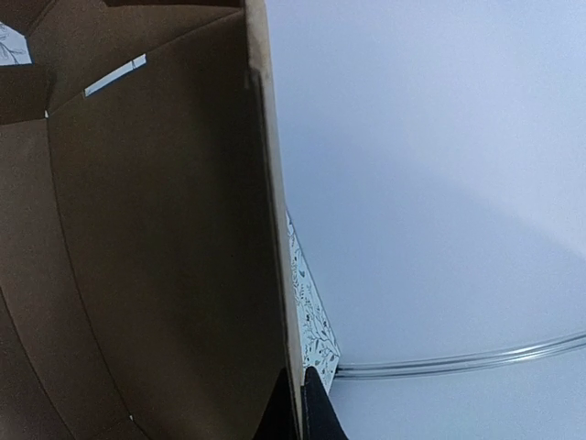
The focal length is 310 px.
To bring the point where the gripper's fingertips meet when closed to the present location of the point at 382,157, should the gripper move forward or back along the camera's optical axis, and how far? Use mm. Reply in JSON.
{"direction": "forward", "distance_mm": 422}

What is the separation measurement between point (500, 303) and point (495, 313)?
1.05 inches

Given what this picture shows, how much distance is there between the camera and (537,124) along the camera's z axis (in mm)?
397

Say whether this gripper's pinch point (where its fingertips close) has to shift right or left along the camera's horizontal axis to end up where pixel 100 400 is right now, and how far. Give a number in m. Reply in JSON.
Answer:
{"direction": "left", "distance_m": 0.158}

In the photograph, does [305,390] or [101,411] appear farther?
[101,411]

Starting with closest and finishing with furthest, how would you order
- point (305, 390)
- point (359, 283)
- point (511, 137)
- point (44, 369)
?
point (305, 390), point (44, 369), point (511, 137), point (359, 283)

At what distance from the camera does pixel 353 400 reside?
2.182 feet

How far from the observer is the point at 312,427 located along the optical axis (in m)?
0.060

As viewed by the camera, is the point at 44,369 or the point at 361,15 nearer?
the point at 44,369

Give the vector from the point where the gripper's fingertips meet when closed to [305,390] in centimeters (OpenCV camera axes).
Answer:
(0.2, -0.6, -1.8)

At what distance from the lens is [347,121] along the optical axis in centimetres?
50.9

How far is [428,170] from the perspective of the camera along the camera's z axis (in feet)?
1.634

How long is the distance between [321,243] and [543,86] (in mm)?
512

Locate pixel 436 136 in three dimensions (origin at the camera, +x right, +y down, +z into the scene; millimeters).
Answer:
(235, -136, 470)

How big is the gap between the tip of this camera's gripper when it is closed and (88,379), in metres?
0.200

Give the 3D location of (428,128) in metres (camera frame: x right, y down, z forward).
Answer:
(0.220, -0.148, 0.470)

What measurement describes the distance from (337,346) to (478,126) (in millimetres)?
587

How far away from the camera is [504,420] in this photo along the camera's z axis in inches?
17.68

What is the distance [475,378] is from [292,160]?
2.113 feet

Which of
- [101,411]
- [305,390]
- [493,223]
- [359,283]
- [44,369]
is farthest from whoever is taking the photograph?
[359,283]

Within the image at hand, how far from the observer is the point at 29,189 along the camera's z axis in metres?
0.161

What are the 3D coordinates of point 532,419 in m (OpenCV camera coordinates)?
(0.485, 0.409, 0.414)

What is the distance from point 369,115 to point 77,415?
1.792 ft

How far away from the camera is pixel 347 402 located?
2.182 ft

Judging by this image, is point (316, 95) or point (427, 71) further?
point (316, 95)

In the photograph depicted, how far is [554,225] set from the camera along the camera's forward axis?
1.472 feet

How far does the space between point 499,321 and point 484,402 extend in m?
0.186
